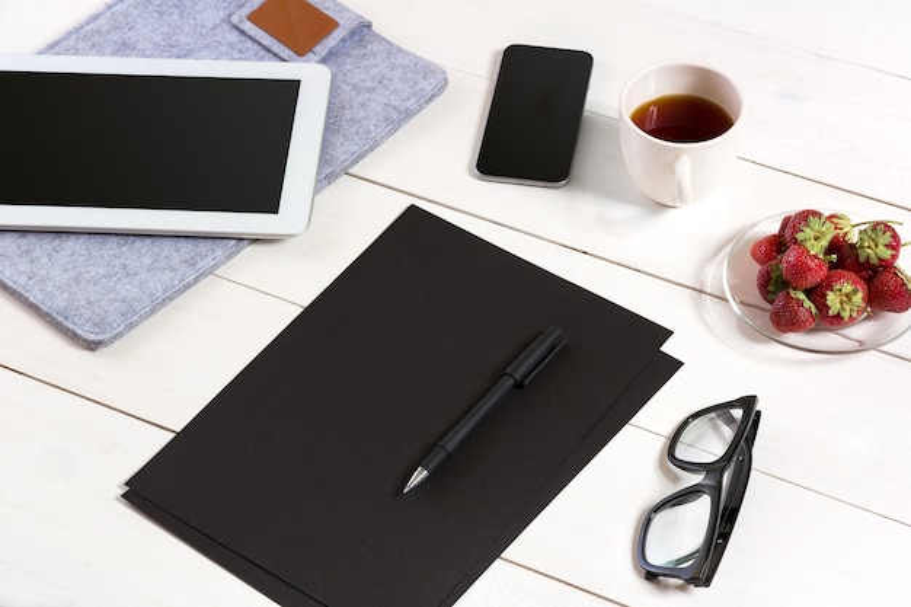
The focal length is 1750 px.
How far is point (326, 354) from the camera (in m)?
1.186
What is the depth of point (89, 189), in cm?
124.0
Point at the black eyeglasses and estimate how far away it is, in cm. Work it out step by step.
Position in the image: (706, 501)
Opposite edges: (670, 577), (742, 396)
Apparent size = √((742 − 670)² + (577 − 396)²) = 195 px
Real size ≈ 12.3 cm
Distance = focal length × real size ÷ apparent size = 1750 × 12.3 ÷ 195 = 110.4 cm
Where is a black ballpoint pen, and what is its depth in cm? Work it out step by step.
Position in the image: (491, 401)
Opposite edges: (402, 491), (561, 331)
Apparent size = √((561 − 402)² + (491 − 331)²) = 226 px
Real size ≈ 14.8 cm
Distance = focal length × real size ÷ apparent size = 1750 × 14.8 ÷ 226 = 114.6 cm
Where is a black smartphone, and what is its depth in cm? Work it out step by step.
Position in the image: (534, 115)
Opposite edges: (512, 182), (558, 48)
Apparent size = √((558 − 512)² + (182 − 48)²) = 142 px
Real size ≈ 10.3 cm
Distance = focal length × real size ÷ apparent size = 1750 × 10.3 ÷ 142 = 126.9 cm
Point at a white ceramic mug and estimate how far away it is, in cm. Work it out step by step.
Position in the image: (674, 157)
Opposite edges: (675, 205), (681, 63)
Apparent size = √((681 − 675)² + (205 − 63)²) = 142 px
Real size ≈ 9.8 cm
Distance = focal length × real size ÷ apparent size = 1750 × 9.8 ÷ 142 = 120.8 cm
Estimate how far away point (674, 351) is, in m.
1.173
